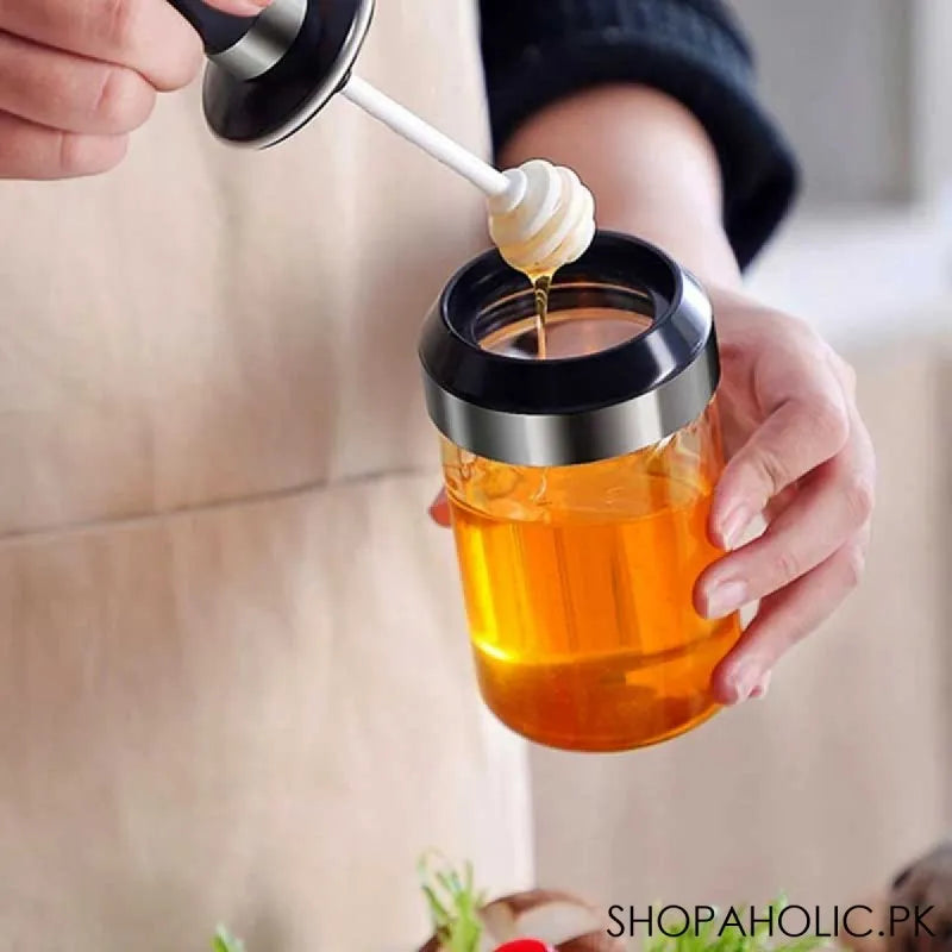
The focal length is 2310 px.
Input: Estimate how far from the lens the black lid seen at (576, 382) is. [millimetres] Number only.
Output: 606
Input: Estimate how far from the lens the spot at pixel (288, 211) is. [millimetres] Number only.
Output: 726
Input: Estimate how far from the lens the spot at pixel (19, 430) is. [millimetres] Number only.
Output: 702
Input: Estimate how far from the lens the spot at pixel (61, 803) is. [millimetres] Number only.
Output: 727
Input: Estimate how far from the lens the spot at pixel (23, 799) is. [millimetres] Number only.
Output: 721
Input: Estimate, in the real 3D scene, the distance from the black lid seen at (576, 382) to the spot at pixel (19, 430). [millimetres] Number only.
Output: 191
